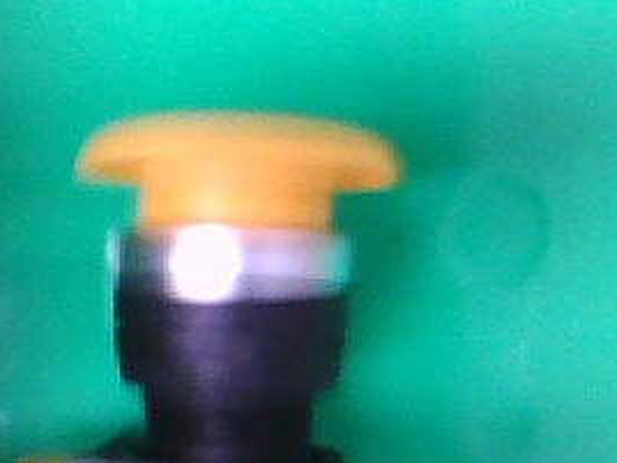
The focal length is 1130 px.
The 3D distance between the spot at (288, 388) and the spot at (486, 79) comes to 6 cm.
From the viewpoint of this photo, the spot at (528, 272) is 17 cm away.
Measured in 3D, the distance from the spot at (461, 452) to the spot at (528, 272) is 3 cm.
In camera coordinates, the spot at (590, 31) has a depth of 17 cm.
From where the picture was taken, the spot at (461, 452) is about 17 cm away.
